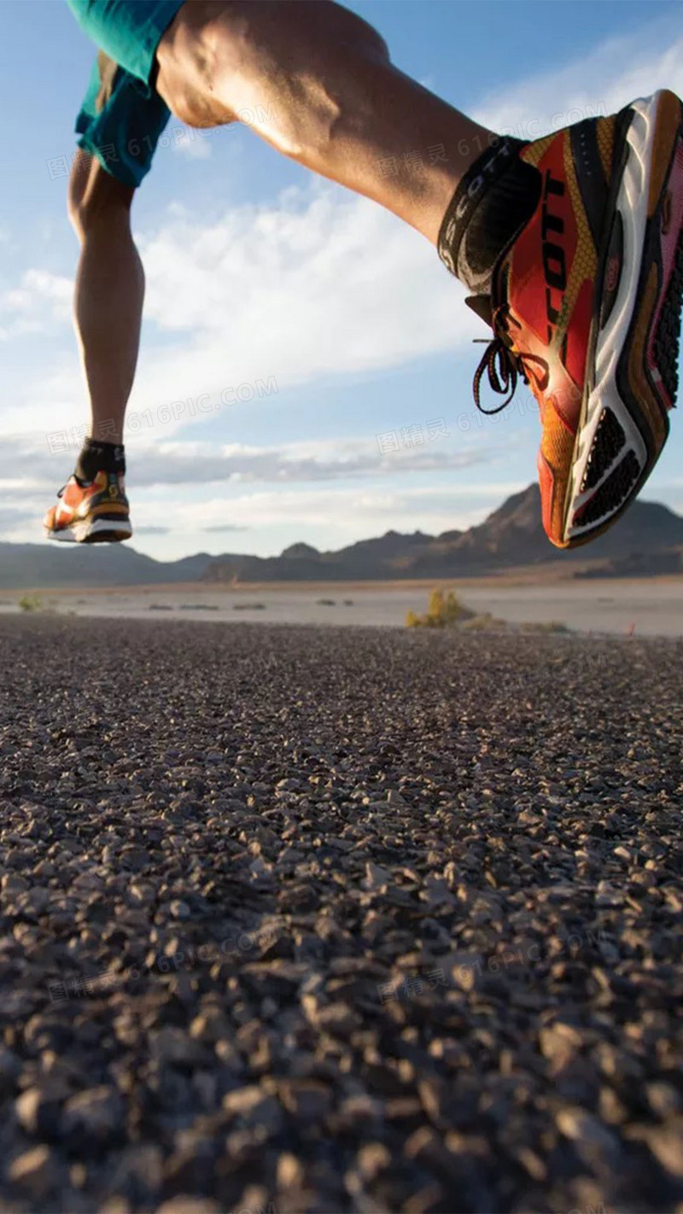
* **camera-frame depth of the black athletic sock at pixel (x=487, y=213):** 0.687 m
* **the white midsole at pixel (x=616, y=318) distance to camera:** 0.691 m
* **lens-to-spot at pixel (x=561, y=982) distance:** 0.471 m
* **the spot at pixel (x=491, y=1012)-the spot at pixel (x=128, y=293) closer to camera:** The spot at pixel (x=491, y=1012)
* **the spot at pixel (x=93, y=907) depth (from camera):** 0.505 m
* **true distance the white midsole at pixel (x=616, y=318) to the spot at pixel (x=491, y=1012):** 0.425 m
